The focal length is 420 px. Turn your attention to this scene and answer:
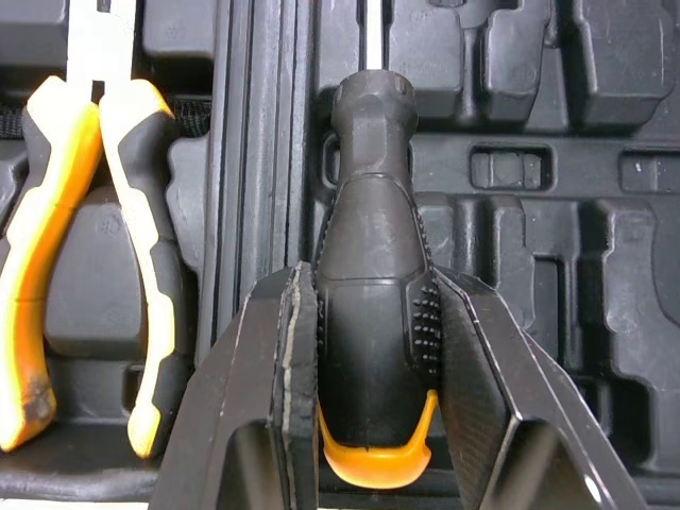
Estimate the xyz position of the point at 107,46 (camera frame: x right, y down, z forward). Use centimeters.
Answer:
(-6.2, -5.6, 11.0)

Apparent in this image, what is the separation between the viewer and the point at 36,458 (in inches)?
3.86

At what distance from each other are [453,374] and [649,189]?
0.083 meters

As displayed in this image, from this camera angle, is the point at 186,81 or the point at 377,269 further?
the point at 186,81

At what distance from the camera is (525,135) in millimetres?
113

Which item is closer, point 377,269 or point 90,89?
point 377,269

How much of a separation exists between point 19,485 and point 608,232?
0.489 ft

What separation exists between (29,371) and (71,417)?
0.056ft

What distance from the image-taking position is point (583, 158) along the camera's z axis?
11.2 centimetres

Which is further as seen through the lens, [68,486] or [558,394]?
[68,486]

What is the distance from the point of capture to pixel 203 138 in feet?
0.343

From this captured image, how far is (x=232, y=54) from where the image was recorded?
10.3 cm

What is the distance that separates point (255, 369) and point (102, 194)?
0.076 metres

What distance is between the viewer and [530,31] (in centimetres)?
10.6

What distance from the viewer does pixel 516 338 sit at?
0.218ft

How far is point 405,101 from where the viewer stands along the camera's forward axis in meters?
0.097

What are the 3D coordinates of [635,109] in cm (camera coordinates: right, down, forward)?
(7.5, -3.7, 10.5)

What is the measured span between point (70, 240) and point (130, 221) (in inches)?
0.72

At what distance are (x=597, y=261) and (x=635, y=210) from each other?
0.051 ft

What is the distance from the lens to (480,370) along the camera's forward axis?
63mm

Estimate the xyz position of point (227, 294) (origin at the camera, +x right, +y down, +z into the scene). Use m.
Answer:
(-0.026, 0.009, 0.097)
